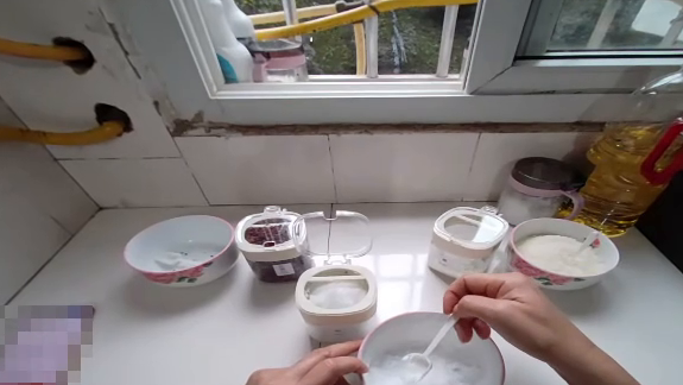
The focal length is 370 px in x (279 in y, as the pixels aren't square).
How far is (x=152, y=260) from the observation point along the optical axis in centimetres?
47.0

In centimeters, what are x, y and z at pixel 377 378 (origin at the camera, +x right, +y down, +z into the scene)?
(3.1, 22.3, 30.4)

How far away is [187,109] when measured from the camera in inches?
20.55

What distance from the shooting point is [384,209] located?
0.56 meters

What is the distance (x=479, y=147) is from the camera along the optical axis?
0.52 metres

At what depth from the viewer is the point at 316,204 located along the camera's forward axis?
0.59 m

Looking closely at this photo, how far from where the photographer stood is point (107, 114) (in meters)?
0.51

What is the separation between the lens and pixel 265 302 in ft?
1.35

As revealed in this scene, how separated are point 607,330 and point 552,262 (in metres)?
0.12

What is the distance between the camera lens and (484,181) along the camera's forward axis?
0.55 m

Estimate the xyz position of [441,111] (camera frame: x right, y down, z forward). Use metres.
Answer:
(0.133, -0.136, 0.507)

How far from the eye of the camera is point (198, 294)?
44.1 cm

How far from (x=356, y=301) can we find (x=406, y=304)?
0.381 ft

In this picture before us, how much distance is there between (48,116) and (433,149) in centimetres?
47.8

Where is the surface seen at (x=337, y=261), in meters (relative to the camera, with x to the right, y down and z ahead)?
(-0.003, 0.092, 0.367)
